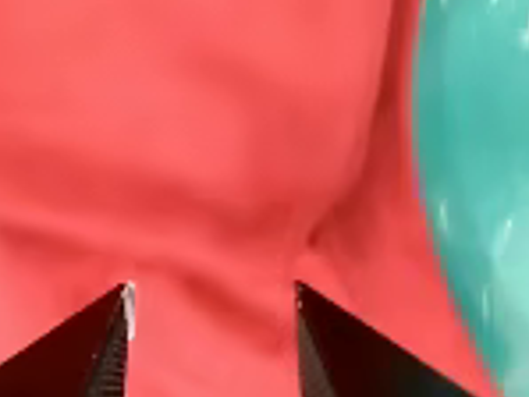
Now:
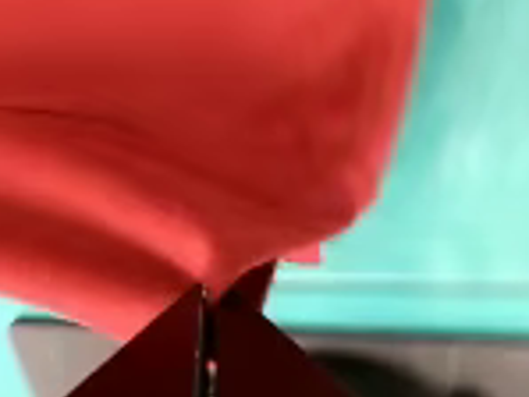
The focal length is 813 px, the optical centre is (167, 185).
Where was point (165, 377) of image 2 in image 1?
on the gripper
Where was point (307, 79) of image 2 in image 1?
out of view
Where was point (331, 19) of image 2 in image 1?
out of view
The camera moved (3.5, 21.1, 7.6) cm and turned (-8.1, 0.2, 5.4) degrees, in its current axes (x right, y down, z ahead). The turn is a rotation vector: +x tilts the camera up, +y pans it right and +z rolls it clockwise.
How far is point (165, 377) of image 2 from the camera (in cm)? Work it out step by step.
Match in image 1: it moves with the camera, so can't triangulate
Depth by eye ≈ 12.3 cm
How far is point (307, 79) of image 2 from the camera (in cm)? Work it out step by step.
Match in image 1: out of view, so can't triangulate
Depth by eye ≈ 24.1 cm
